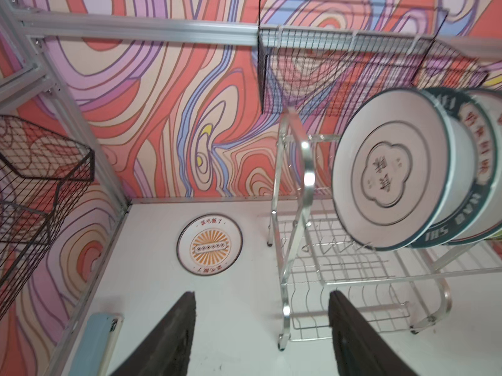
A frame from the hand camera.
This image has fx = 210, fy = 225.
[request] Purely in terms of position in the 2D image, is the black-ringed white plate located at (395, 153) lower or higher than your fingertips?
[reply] In the 2D image, the black-ringed white plate located at (395, 153) appears higher than the fingertips.
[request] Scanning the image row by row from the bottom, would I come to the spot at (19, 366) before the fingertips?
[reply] Yes.
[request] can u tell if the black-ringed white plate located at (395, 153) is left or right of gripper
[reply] Right, as far as I can tell.
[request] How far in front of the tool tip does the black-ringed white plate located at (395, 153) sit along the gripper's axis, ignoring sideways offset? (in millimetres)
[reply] About 202 millimetres along the axis.
